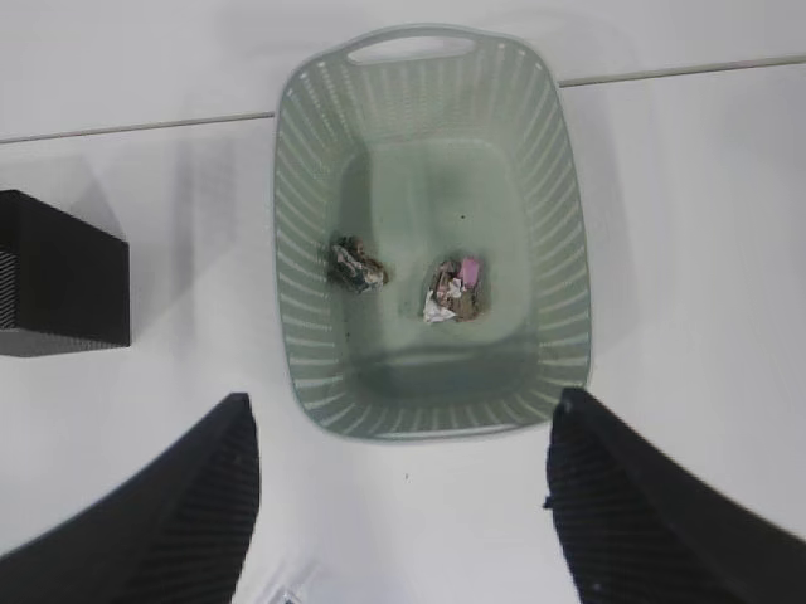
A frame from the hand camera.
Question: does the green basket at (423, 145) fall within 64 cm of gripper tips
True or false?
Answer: True

